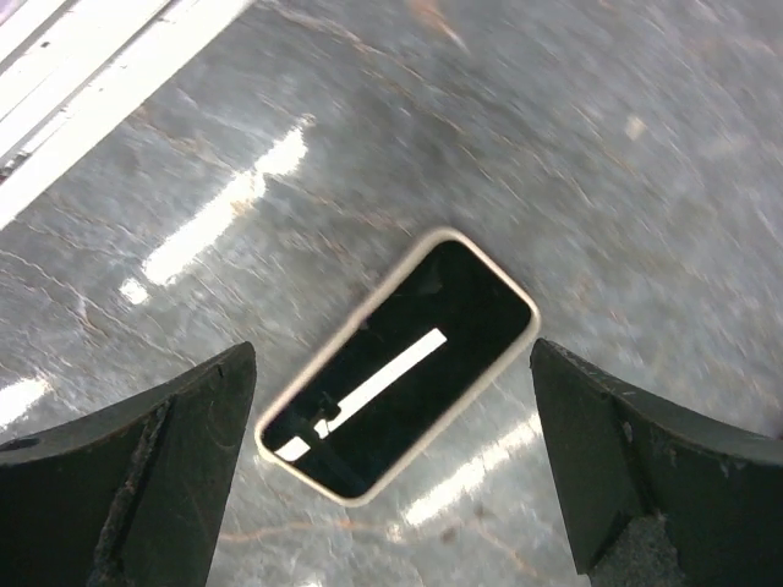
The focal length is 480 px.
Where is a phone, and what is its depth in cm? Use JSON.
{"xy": [447, 321], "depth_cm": 23.8}
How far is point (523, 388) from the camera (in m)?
0.267
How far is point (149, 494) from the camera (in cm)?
8.7
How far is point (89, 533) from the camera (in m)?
0.070
